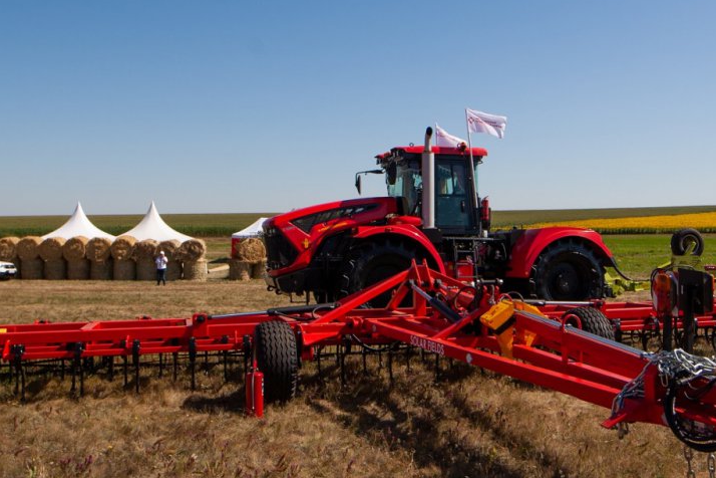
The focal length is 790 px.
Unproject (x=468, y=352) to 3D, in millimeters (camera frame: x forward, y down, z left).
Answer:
(5391, 769, -755)

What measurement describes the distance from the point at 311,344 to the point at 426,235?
2961 mm

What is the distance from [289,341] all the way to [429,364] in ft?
6.56

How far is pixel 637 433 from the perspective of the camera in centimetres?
559

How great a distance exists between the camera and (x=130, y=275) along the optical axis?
24.8 meters

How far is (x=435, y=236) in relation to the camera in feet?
30.6

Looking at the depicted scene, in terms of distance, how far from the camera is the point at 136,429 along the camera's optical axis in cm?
604

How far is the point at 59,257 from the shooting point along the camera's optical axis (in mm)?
25701

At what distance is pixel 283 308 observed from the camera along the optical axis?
8246 mm

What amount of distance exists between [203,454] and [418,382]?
2.50 m

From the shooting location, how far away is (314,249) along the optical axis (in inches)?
352

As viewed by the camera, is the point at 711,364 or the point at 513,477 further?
the point at 513,477

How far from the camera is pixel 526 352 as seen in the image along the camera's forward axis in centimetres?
523

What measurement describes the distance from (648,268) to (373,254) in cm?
1603

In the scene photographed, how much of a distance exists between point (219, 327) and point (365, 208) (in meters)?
3.20

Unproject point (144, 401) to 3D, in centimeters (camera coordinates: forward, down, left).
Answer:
(689, 136, 179)

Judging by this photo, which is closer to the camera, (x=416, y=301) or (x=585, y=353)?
(x=585, y=353)

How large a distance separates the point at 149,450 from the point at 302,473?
119 centimetres

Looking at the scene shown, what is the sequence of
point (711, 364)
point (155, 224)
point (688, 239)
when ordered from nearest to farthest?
point (711, 364) → point (688, 239) → point (155, 224)

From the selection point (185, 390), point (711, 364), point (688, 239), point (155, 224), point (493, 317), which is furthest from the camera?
point (155, 224)

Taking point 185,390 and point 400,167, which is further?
point 400,167

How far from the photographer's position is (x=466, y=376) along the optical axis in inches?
295

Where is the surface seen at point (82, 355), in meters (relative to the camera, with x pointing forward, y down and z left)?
(6.95, 0.99, 2.33)
